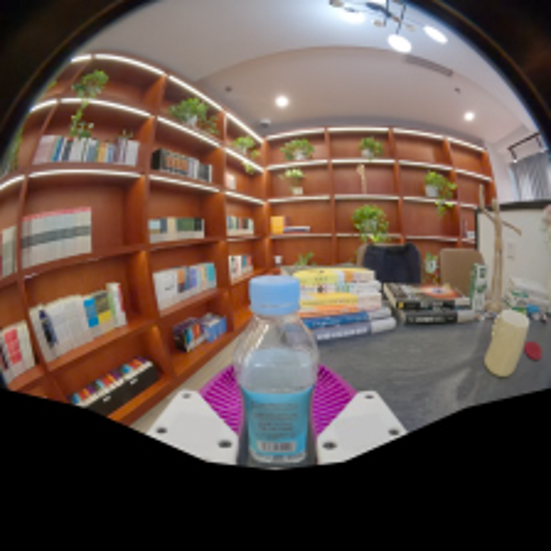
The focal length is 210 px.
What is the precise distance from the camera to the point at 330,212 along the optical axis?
243.9 cm

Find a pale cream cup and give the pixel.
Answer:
(507, 343)

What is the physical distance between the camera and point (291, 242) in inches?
105.98

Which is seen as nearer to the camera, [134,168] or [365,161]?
[134,168]

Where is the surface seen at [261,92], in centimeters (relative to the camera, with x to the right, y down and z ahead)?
(-14.9, -181.1, 153.9)

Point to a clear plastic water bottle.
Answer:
(279, 375)

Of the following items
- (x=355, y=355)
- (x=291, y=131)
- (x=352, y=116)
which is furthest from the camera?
(x=291, y=131)

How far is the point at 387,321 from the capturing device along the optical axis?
15.13 inches

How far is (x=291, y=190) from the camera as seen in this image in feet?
8.327

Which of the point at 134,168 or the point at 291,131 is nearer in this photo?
the point at 134,168

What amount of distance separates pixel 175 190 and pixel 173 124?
23.29 inches

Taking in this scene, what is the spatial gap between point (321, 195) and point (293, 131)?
886 mm

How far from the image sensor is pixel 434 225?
2014 mm

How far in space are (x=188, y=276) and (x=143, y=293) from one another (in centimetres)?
47.6

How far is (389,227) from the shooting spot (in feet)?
7.291

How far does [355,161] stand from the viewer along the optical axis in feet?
6.721

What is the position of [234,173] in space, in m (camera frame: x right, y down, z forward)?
(-0.490, -1.177, 2.283)

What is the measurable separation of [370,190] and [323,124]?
1.002 meters

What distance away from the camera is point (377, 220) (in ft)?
6.857

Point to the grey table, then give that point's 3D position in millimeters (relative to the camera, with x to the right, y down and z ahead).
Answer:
[431,370], at (233, 144, 233)
